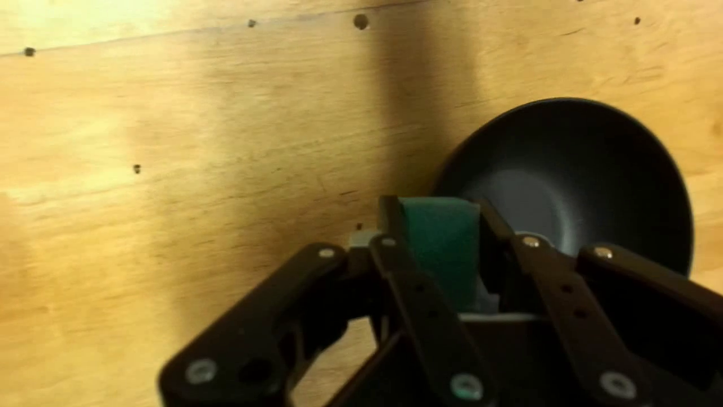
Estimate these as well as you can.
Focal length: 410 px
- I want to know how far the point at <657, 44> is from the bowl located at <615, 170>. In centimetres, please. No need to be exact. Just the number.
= 14
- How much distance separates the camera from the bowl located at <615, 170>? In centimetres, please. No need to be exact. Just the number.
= 28
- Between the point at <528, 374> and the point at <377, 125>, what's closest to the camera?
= point at <528, 374>
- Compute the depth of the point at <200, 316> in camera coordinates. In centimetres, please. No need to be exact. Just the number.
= 29
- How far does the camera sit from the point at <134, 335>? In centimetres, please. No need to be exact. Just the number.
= 28
